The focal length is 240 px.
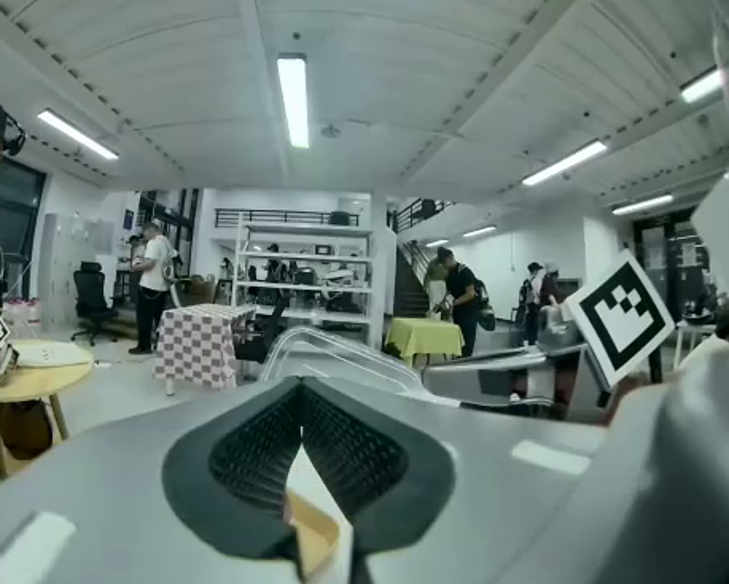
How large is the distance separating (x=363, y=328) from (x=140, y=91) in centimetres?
451.2

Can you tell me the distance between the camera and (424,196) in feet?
13.906

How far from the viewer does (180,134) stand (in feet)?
7.036

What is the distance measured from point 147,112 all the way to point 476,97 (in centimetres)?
363.6

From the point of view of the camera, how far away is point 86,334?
6.679 feet

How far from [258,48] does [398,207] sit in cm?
600.3

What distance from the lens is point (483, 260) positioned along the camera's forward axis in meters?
6.482

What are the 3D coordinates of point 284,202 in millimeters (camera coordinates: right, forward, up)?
(-1989, 5565, 2276)

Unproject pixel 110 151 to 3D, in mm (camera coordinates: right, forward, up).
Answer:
(-3095, 1613, 1736)

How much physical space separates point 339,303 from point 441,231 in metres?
3.451

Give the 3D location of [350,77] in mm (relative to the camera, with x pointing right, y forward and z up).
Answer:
(-19, 1727, 1967)

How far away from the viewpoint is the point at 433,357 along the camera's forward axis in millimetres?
3757

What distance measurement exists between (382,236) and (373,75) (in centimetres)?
248.7

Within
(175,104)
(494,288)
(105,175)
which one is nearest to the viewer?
(175,104)

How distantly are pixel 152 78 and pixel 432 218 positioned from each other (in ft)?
20.701

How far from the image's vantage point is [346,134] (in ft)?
8.777

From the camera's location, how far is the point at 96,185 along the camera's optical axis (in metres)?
2.444

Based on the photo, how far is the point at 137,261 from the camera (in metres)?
2.141

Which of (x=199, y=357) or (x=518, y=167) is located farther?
(x=518, y=167)

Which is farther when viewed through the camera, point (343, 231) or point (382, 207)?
point (382, 207)

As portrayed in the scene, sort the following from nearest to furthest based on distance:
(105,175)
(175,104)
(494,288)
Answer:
(175,104), (105,175), (494,288)

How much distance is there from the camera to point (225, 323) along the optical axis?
1671 mm

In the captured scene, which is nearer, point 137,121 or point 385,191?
point 137,121
